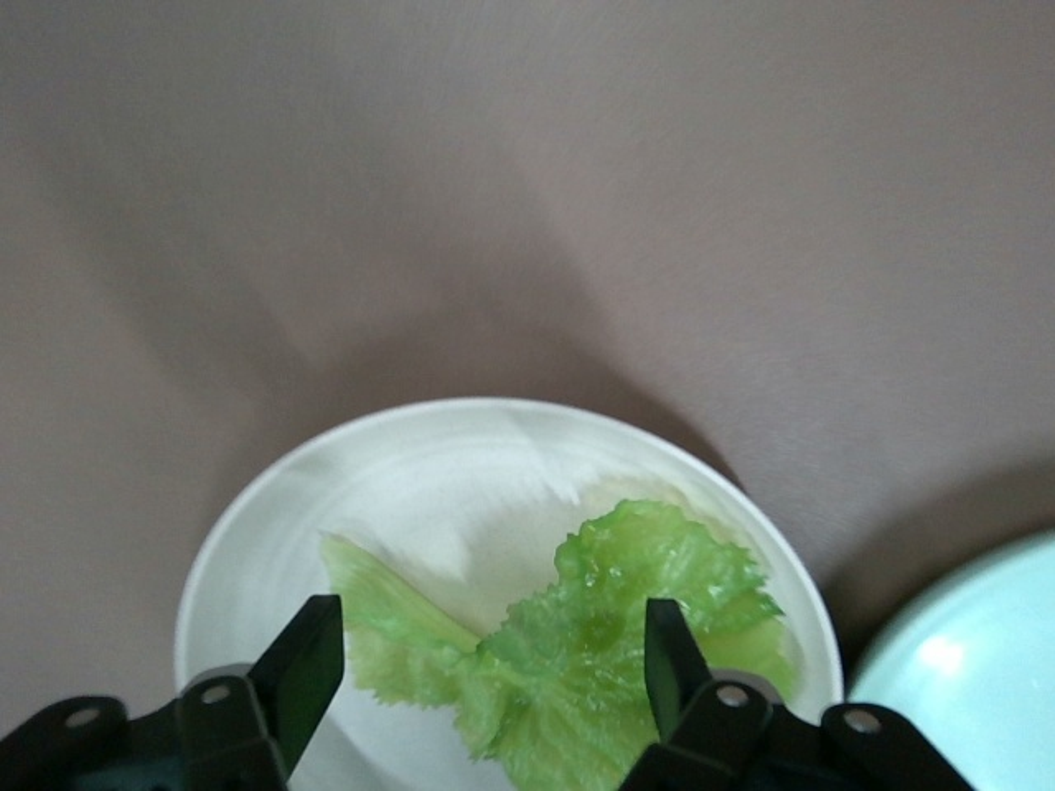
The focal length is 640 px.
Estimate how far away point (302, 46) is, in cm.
19.6
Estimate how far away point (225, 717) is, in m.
0.103
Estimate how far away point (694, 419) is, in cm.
21.8
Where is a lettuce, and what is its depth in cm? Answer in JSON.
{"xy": [548, 696], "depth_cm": 22.9}
